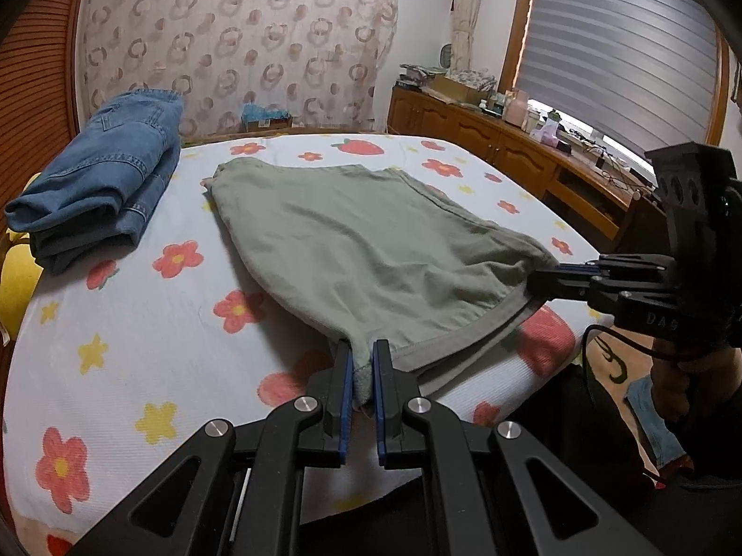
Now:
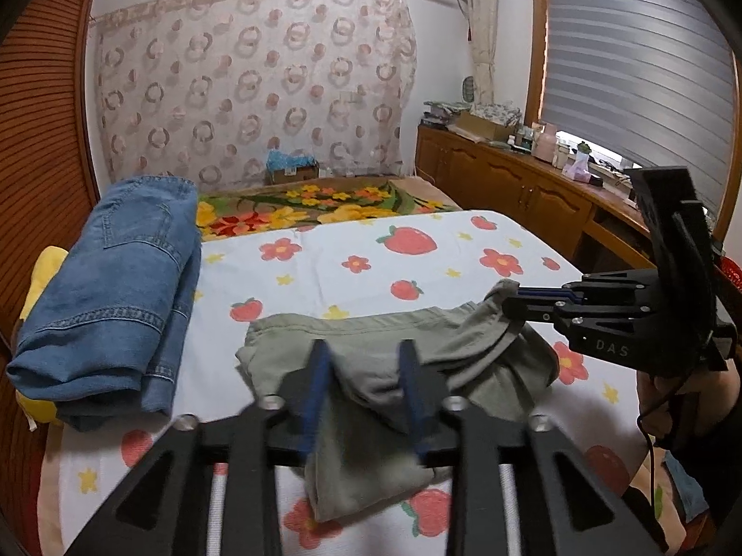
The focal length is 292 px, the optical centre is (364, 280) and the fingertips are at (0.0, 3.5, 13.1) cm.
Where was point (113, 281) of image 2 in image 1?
[113, 141]
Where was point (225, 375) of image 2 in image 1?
[193, 217]
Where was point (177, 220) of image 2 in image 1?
[167, 112]
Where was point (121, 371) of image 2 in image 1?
[108, 192]
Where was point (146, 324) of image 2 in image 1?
[134, 166]
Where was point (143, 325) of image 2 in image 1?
[131, 166]
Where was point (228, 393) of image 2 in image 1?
[191, 227]
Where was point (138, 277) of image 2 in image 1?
[134, 139]
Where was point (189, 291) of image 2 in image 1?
[168, 170]
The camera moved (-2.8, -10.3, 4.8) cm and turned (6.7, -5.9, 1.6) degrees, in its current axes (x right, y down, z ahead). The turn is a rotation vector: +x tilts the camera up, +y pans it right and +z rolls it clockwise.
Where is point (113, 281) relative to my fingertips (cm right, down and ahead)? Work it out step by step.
In image 1: (113, 141)
Lens distortion: too large to triangulate
Depth ≈ 16.4 cm
Right of the camera ≈ -19.5 cm
Down from the camera ≈ 0.1 cm
From the fingertips = (right, down, depth) − fingertips = (-19.5, 0.1, 16.4) − (0.0, 3.5, 13.1) = (-19.5, -3.4, 3.3) cm
Between the fingers? no
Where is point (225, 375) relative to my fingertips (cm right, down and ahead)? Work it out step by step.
In image 1: (193, 217)
Lens distortion: too large to triangulate
Depth ≈ 20.6 cm
Right of the camera ≈ -11.1 cm
Down from the camera ≈ 7.7 cm
From the fingertips = (right, down, depth) − fingertips = (-11.1, 7.7, 20.6) − (0.0, 3.5, 13.1) = (-11.1, 4.2, 7.5) cm
Between the fingers? no
